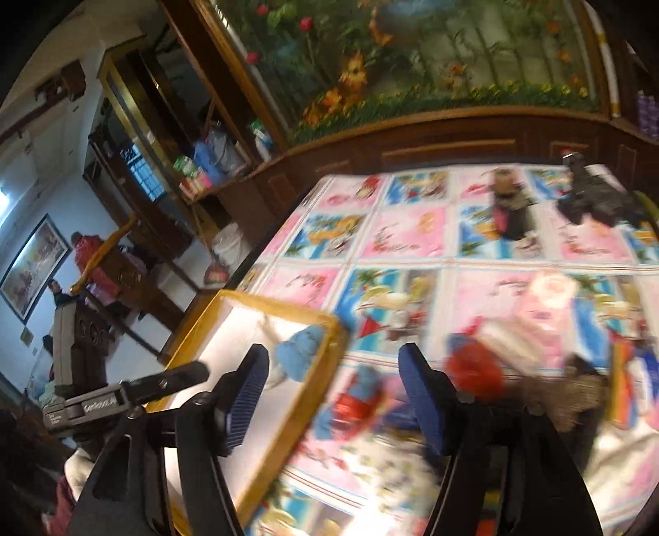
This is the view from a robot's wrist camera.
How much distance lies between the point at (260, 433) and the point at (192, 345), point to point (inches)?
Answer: 7.1 in.
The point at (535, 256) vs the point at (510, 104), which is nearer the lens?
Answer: The point at (535, 256).
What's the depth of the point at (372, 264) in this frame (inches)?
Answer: 14.3 in.
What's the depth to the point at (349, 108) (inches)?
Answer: 41.1 in.
